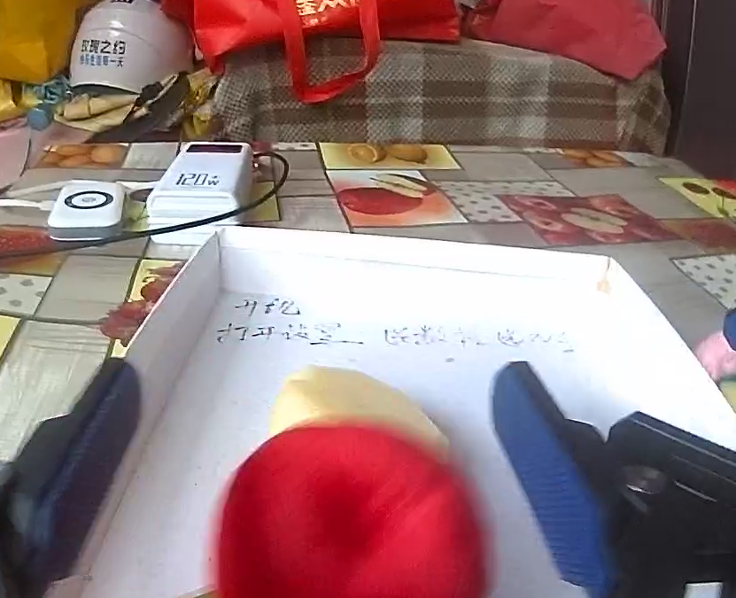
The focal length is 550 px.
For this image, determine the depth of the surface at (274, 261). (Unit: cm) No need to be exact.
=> 32cm.
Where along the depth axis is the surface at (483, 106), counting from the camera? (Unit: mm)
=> 765mm.
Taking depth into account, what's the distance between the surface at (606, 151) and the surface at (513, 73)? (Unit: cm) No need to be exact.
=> 18cm.
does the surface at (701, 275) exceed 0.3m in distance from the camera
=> Yes.
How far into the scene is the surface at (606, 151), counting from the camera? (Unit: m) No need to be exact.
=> 0.71m.
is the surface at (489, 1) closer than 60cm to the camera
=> No.
